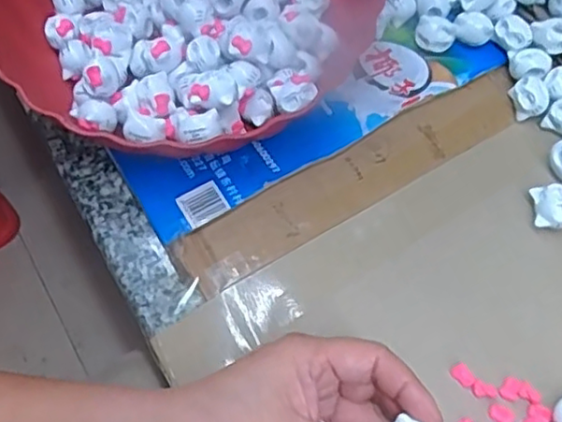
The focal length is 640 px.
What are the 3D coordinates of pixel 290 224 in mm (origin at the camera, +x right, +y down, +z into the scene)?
(5, 8, 377)

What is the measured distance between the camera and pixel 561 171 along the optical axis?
38.6cm

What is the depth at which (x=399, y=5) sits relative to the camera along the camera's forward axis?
0.439 meters

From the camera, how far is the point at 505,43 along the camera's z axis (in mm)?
428

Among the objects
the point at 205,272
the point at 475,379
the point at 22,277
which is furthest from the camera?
the point at 22,277

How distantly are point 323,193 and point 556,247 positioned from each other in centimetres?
13.9

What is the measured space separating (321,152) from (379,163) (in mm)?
37

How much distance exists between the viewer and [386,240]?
375 mm

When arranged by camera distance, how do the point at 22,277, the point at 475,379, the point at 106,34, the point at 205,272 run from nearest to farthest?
1. the point at 475,379
2. the point at 205,272
3. the point at 106,34
4. the point at 22,277

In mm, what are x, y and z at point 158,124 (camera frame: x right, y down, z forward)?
(-73, -51, 379)

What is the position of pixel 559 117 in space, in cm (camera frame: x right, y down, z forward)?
(17.4, -5.8, 40.1)

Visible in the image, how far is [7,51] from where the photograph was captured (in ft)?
1.275

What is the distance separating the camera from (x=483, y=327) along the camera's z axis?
356 mm

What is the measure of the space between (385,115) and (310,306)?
5.34 inches

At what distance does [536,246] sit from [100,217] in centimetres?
26.0

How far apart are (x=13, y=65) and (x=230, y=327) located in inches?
7.95

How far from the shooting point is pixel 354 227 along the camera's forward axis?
0.378m

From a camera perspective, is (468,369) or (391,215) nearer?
(468,369)

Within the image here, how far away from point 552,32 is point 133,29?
27.0 cm

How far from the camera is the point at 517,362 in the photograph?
347 millimetres

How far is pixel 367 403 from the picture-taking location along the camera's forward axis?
0.308 metres

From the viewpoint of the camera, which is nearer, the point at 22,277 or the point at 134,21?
the point at 134,21

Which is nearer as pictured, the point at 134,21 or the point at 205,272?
the point at 205,272
